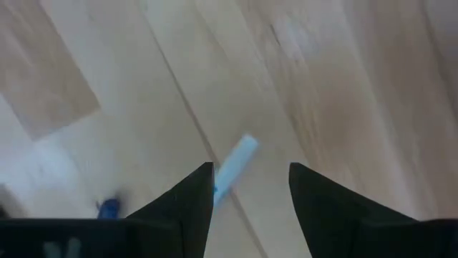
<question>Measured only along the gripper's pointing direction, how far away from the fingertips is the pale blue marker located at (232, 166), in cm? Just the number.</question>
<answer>1.8</answer>
